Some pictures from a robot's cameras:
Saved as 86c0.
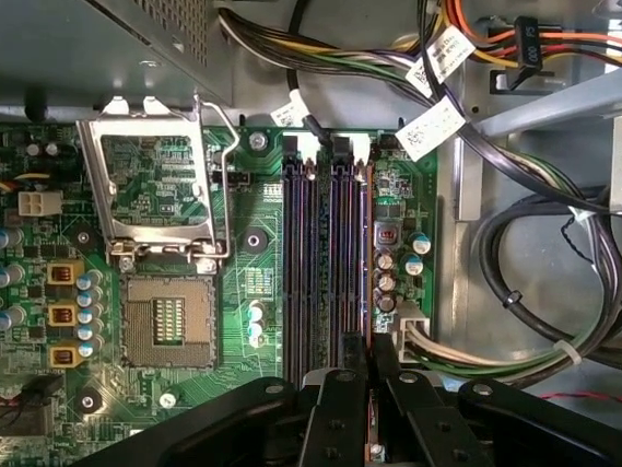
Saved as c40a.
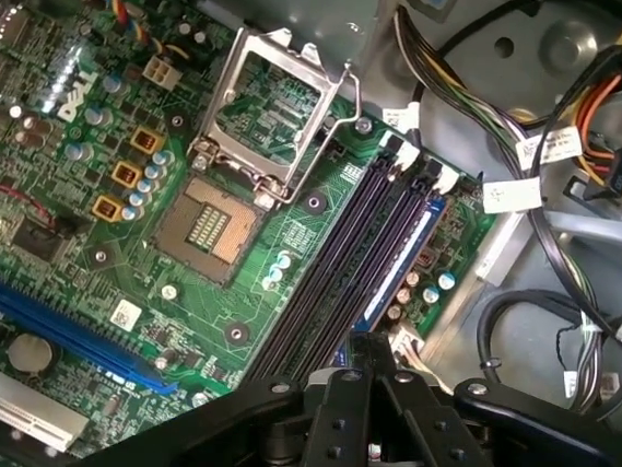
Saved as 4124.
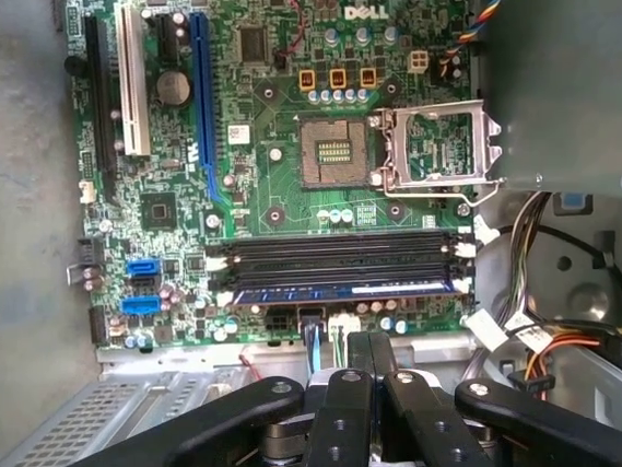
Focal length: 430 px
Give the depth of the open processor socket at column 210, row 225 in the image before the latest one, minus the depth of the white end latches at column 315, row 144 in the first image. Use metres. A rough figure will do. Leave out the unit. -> 0.04
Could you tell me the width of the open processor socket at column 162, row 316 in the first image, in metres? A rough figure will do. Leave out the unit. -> 0.04
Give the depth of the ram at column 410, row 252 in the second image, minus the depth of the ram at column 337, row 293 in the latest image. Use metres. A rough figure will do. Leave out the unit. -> -0.07
